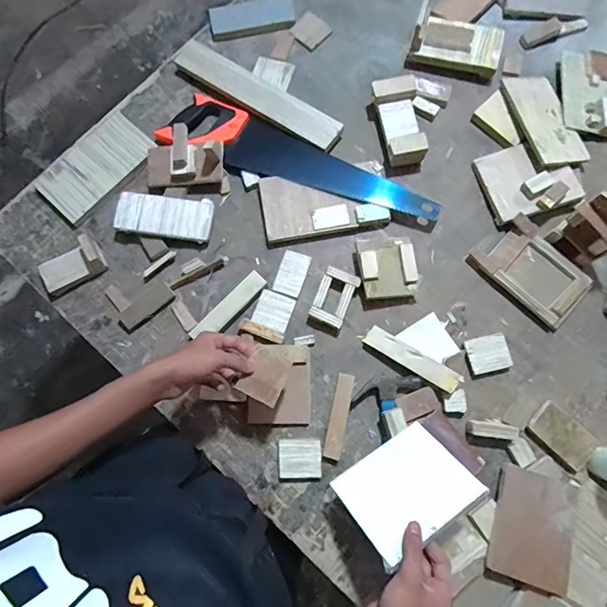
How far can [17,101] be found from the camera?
195.8 cm

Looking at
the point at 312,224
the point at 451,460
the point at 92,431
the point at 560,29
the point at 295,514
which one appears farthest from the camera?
the point at 560,29

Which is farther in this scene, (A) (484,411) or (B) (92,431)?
(A) (484,411)

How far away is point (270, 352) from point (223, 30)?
675mm

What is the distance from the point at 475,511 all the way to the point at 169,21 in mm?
2172

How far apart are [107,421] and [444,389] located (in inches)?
18.82

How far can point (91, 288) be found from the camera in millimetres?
728

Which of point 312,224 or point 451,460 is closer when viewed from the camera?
point 451,460

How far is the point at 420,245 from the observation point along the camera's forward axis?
2.389 ft

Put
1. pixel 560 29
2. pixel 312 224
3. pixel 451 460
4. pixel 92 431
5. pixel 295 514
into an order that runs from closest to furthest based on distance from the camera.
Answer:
pixel 92 431, pixel 451 460, pixel 295 514, pixel 312 224, pixel 560 29

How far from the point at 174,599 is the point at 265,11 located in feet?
3.171

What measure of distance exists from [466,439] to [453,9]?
0.818m

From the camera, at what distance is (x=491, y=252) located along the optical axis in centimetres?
71.2

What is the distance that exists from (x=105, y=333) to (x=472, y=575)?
69.2 cm

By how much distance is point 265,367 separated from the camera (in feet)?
2.000

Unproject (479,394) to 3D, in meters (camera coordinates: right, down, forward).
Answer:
(0.286, 0.148, 0.665)

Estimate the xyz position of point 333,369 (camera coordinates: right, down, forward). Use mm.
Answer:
(50, 110, 682)

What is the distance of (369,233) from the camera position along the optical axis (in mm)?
729

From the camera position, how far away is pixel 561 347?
680 millimetres

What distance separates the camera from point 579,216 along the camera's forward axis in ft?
2.117

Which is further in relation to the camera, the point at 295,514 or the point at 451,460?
the point at 295,514

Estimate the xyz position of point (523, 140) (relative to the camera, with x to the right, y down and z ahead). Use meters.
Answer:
(0.401, -0.297, 0.745)

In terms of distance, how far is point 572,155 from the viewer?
72.4 cm
